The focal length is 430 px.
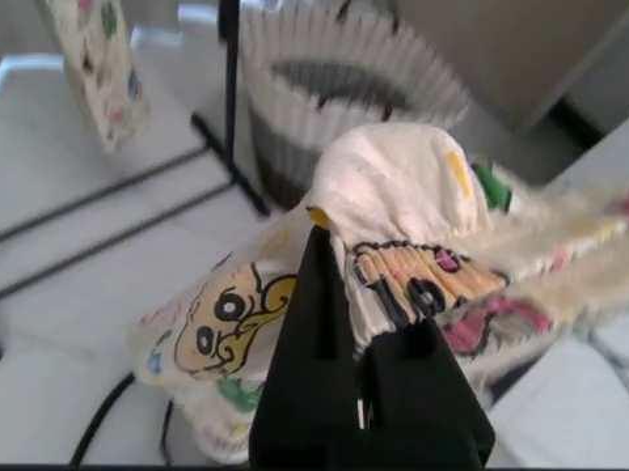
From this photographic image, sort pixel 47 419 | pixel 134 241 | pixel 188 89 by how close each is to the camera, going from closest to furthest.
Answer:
pixel 47 419 → pixel 134 241 → pixel 188 89

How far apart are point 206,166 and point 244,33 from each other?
408 millimetres

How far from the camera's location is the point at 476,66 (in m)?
1.607

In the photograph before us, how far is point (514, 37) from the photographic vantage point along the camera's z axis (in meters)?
1.466

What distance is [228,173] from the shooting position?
123.8 centimetres

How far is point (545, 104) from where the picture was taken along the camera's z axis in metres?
1.485

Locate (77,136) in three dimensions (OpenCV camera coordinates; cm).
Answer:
(-68.4, -28.6, 121.4)

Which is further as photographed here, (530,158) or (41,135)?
(530,158)

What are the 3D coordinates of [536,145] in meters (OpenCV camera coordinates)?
(0.815, -0.330, 1.573)

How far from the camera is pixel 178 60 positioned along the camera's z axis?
1.420m

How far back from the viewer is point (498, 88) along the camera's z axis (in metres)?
1.585

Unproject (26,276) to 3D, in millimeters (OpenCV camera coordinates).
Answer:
(-695, 100, 1010)

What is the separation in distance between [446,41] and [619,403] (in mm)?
1347

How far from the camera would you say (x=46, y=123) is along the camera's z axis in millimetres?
1212

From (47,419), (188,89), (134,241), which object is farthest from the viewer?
(188,89)

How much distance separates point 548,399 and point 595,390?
16.1cm

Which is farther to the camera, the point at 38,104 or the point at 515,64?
the point at 515,64

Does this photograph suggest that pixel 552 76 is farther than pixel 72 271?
Yes

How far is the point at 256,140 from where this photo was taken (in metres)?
1.057

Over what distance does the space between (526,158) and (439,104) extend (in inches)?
27.37

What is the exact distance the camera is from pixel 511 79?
1537 mm

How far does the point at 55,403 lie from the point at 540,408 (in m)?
1.172

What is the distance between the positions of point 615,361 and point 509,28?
3.679 feet
